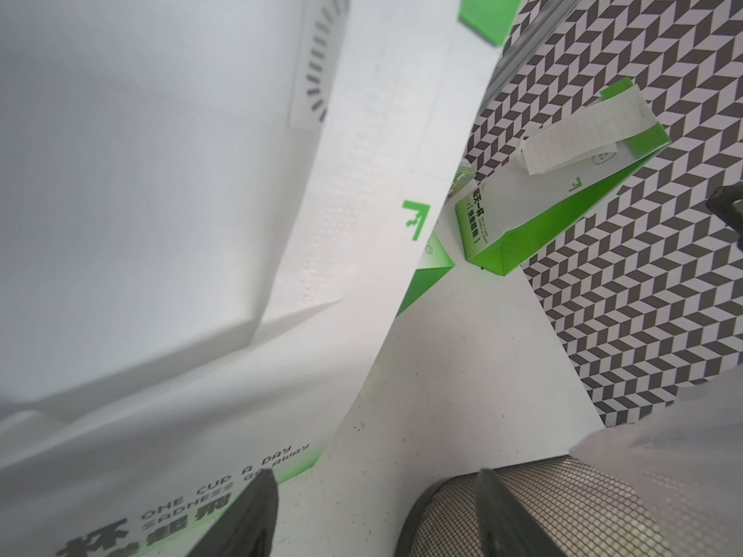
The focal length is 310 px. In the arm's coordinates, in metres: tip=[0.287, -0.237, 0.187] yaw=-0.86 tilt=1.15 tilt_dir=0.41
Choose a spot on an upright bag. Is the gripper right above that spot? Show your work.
Upright bag: at (80, 242)
Going straight down, the gripper lands at: (223, 505)
Error right in the picture ≈ -0.079 m
Error up in the picture ≈ 0.028 m
Picture right, in the arm's axes = (cos(yaw), sin(yaw)) = (cos(-0.86), sin(-0.86)) = (0.652, -0.758)
Picture up, in the arm's axes = (-sin(yaw), cos(yaw)) = (0.758, 0.652)
Move = error right · picture right + error up · picture up = -0.079 · (0.652, -0.758) + 0.028 · (0.758, 0.652) = (-0.030, 0.078) m
New position = tip + move = (0.287, -0.237) + (-0.030, 0.078) = (0.257, -0.159) m
Distance to move = √((-0.030)² + 0.078²) = 0.084 m
Lined up (within 0.02 m)? 0.084 ≥ 0.02, so no
